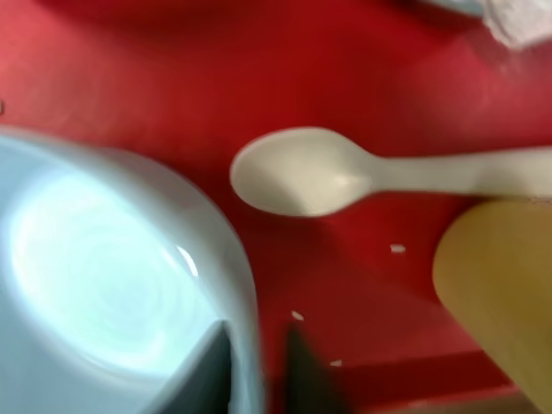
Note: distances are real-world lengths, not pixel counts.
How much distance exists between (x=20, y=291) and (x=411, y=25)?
17.5 cm

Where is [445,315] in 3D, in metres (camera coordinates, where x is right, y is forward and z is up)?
(0.079, 0.176, -0.051)

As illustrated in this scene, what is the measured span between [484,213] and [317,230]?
67mm

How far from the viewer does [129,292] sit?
136 mm

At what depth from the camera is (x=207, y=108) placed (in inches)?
5.42

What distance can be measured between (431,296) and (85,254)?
147 millimetres

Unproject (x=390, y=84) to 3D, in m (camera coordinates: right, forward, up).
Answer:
(0.045, 0.148, 0.048)

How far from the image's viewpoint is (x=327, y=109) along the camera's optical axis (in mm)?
146

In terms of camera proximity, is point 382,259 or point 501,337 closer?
point 501,337

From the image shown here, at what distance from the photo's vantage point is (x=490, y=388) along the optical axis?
0.566 ft

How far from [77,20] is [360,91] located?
0.10 metres

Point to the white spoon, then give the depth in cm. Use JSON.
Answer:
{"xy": [411, 173], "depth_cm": 14.9}

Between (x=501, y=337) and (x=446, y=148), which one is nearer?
(x=501, y=337)

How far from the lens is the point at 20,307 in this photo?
0.421 feet

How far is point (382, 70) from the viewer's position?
0.15m

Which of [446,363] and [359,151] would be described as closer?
[359,151]

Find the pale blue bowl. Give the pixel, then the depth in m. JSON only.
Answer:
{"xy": [67, 253], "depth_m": 0.130}

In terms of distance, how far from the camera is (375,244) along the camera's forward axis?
0.531ft

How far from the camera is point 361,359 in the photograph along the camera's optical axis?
0.570ft
